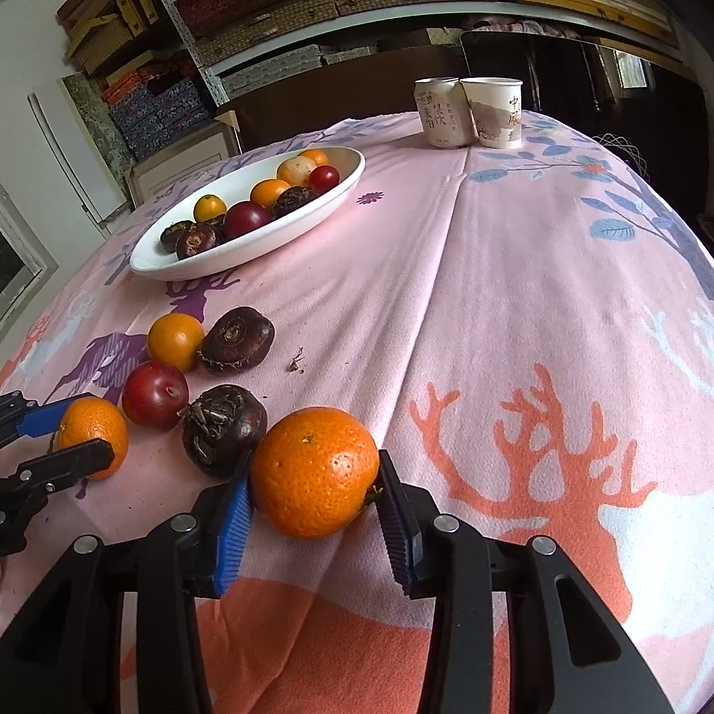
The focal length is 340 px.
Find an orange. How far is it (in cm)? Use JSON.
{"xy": [315, 462], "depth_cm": 9.4}
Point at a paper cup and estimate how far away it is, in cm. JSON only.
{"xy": [498, 120], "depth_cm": 24.8}
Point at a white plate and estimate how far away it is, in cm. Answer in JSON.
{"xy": [260, 239], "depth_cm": 22.0}
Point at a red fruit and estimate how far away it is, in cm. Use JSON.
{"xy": [156, 390], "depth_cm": 16.4}
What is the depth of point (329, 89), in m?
0.856
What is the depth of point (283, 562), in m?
0.115
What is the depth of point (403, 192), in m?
0.265
